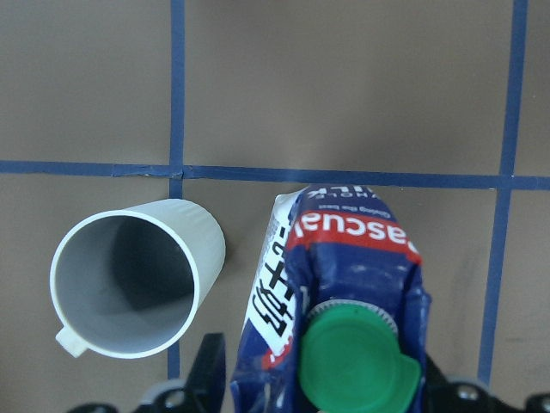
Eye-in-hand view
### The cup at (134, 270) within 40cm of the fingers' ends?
Yes

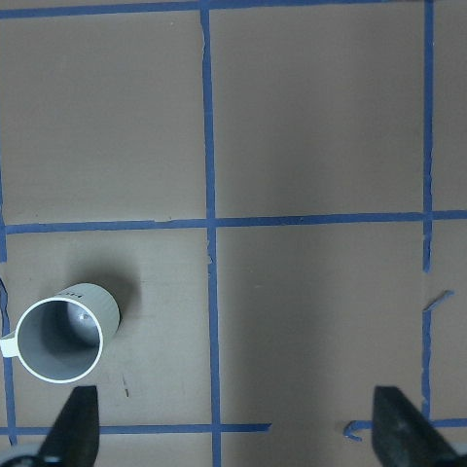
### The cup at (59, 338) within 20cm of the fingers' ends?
No

